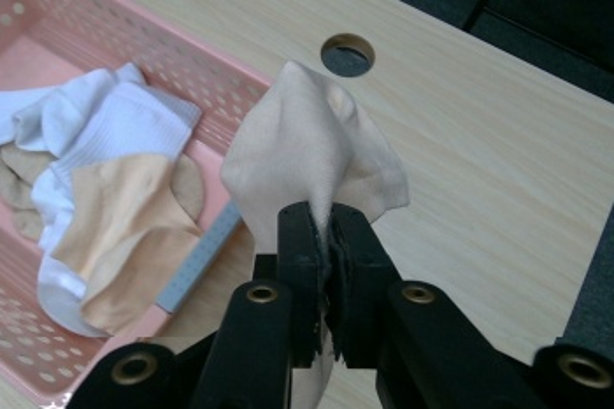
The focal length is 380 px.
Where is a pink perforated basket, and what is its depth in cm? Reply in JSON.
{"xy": [0, 44], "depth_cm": 33.0}
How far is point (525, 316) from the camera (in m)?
0.28
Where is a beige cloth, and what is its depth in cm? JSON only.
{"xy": [311, 153], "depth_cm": 11.8}
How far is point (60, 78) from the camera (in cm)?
33.1
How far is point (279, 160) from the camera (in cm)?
13.2
